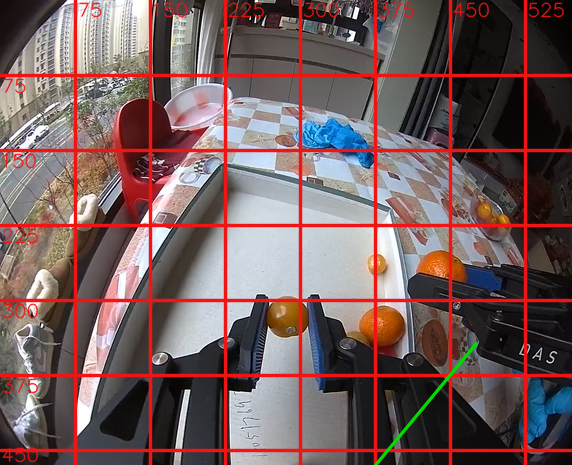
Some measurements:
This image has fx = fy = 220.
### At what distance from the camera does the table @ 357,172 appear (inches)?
13.7 inches

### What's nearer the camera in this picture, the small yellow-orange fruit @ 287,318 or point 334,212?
the small yellow-orange fruit @ 287,318

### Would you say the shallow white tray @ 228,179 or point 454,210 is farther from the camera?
point 454,210

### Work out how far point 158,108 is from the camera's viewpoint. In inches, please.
26.3 inches

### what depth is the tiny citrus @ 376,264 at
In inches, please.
8.1 inches

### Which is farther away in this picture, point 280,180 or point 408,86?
point 408,86

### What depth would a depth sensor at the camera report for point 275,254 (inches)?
8.2 inches

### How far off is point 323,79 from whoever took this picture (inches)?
47.7 inches

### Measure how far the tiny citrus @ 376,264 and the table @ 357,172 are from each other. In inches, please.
7.9 inches

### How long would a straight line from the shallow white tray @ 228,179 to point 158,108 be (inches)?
31.2 inches

